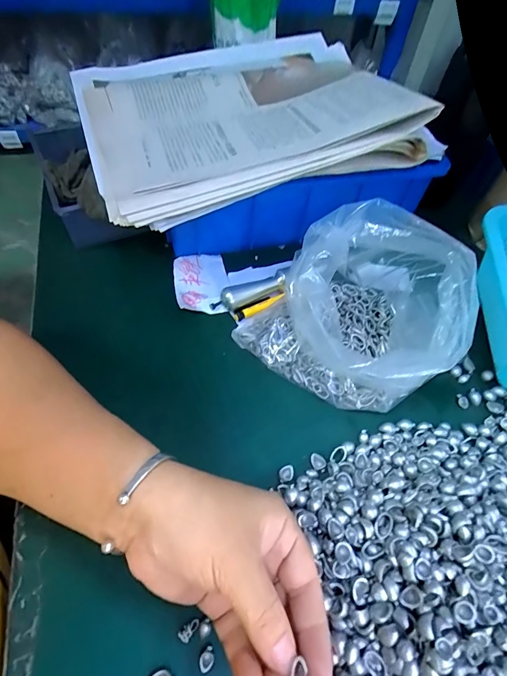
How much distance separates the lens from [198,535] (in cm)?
17.5

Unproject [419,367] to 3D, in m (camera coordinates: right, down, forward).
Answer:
(0.112, 0.020, 0.253)

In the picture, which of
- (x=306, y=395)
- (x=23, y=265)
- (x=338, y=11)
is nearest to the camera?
(x=306, y=395)

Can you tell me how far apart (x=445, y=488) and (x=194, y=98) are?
387 millimetres

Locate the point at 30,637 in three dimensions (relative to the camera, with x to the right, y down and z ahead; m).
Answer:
(-0.128, 0.172, 0.215)

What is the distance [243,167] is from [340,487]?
0.812 ft

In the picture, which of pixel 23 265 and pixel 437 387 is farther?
pixel 23 265

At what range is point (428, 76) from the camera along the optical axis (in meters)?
0.395

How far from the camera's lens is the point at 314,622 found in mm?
184

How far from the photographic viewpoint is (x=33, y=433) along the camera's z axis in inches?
8.41

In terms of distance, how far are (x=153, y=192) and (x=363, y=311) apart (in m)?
0.198

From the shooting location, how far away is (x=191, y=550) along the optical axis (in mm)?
174

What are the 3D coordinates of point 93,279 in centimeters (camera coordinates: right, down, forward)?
(-16.5, -6.1, 38.7)

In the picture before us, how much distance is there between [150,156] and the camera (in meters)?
0.312

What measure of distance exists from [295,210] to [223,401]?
7.68 inches

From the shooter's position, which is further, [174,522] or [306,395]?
[306,395]

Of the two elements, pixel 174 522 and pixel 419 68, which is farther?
pixel 419 68

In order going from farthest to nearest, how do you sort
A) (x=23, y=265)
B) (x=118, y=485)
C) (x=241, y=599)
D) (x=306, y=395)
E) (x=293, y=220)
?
(x=23, y=265) → (x=293, y=220) → (x=306, y=395) → (x=118, y=485) → (x=241, y=599)

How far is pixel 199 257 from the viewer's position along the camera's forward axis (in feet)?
1.248

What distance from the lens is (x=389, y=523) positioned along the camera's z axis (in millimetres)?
235

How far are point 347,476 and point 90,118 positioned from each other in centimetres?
34.4

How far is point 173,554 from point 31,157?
2313mm

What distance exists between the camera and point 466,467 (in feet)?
0.888
